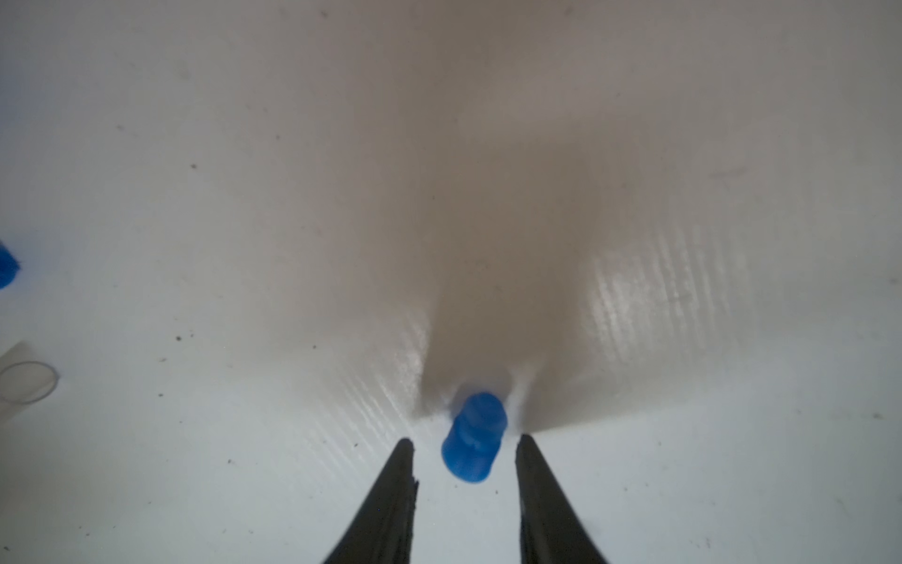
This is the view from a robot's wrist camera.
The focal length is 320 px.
Euclidean distance, fingertips → the blue stopper at (477, 428) (millimeters)? No need to be exact. Digits only.
10
